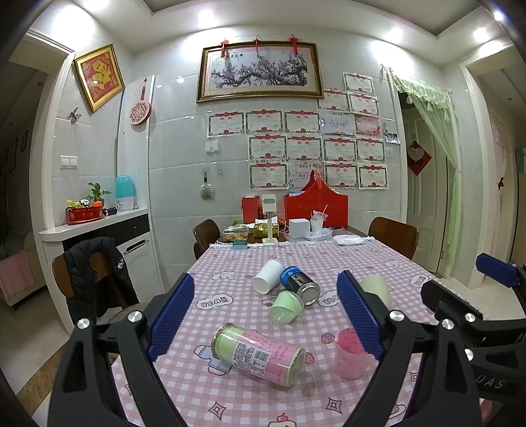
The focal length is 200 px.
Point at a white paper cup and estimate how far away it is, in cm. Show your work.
Position in the image: (267, 278)
Opposite edges: (256, 291), (280, 262)
Apparent size = √((280 - 256)² + (291 - 262)²) = 38 px
Real size ≈ 10.3 cm
Distance from the camera = focal length × real size / apparent size = 200 × 10.3 / 38 = 54.2 cm
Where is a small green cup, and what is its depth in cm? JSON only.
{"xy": [287, 306], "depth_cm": 37.3}
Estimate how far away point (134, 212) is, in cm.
125.5
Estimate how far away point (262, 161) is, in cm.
138.8
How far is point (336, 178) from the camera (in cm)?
139.6
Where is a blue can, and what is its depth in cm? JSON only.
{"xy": [295, 280], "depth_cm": 45.8}
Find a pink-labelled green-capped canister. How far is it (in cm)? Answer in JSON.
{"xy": [274, 361], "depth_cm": 21.8}
